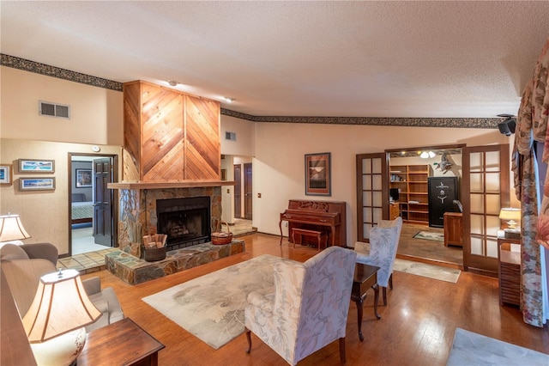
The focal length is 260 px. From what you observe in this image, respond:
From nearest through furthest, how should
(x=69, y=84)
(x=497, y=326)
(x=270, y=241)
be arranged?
(x=497, y=326), (x=69, y=84), (x=270, y=241)

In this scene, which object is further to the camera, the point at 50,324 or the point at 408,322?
the point at 408,322

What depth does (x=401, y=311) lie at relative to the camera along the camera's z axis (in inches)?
120

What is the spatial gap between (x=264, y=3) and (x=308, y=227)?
16.1ft

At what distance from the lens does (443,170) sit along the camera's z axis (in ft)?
27.5

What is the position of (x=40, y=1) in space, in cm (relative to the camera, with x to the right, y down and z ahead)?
(-183, -142, 204)

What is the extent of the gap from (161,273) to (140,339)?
2826 mm

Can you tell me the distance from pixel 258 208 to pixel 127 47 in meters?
5.10

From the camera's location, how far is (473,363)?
221 cm

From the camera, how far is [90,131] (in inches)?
161

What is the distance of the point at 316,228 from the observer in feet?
19.3

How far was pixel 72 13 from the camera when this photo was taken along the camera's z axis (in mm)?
2188

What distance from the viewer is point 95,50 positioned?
9.82 feet

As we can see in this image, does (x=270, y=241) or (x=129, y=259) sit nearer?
(x=129, y=259)

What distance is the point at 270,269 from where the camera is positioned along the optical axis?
14.6 feet

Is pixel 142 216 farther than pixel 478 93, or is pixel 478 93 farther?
pixel 142 216

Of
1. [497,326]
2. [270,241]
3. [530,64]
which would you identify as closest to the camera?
[530,64]

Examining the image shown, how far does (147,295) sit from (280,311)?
7.85 ft

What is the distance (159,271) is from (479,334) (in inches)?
163

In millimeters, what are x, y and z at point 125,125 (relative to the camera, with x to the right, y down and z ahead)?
(-2563, -997, 4492)

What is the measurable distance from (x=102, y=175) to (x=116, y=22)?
14.3 feet

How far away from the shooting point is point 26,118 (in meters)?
3.48

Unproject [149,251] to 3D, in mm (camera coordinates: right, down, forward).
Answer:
(-1985, 1084, 4148)
